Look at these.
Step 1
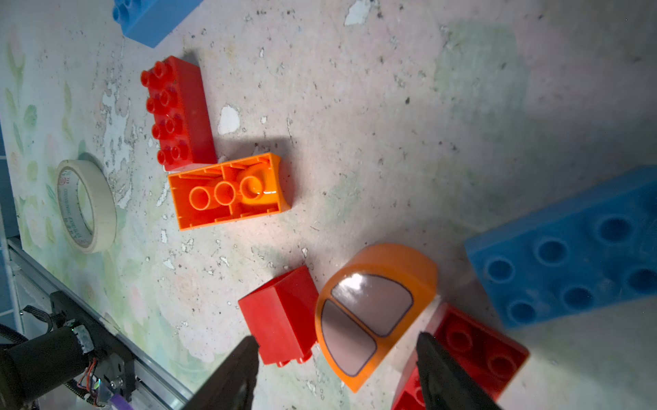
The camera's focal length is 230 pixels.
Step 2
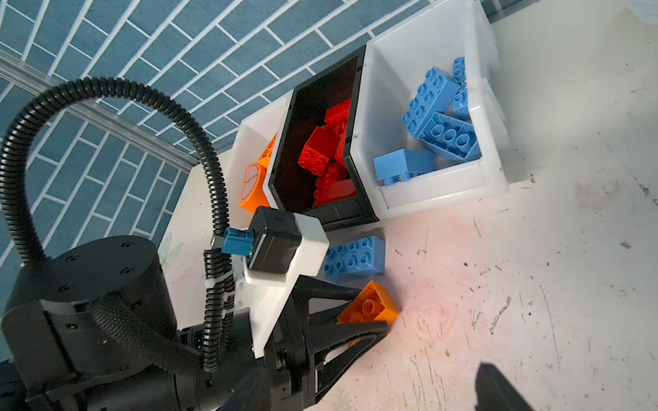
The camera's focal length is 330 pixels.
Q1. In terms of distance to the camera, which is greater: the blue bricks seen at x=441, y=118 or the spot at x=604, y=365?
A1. The blue bricks seen at x=441, y=118 is the more distant one.

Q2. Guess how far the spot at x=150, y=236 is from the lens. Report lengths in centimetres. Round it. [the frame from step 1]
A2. I'd say 22cm.

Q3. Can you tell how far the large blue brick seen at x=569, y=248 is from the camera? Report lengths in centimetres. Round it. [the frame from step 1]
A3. The camera is 7cm from the large blue brick seen at x=569, y=248.

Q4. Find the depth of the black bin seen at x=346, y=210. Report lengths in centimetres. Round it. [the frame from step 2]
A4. Estimated at 34cm.

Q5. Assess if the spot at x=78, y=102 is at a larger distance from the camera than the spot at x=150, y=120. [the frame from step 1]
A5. yes

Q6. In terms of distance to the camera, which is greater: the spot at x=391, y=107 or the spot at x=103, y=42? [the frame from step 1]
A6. The spot at x=103, y=42 is farther.

